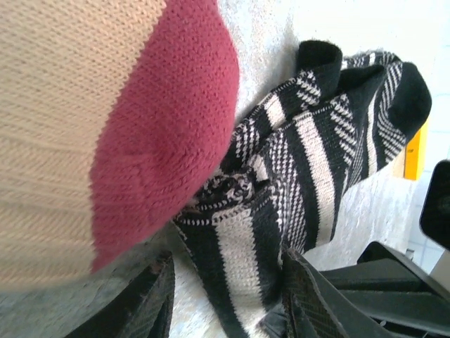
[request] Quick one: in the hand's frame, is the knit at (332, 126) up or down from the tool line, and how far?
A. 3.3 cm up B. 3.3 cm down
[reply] A.
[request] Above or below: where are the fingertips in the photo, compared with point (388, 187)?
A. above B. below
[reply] B.
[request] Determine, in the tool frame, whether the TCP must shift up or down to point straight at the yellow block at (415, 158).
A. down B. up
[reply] A.
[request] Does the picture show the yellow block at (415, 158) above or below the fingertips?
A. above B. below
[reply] A.
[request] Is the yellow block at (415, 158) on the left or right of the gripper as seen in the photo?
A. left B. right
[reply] B.
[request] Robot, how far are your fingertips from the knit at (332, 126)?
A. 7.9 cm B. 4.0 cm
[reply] A.
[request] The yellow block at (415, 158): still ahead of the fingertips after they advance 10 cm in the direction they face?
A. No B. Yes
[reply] B.
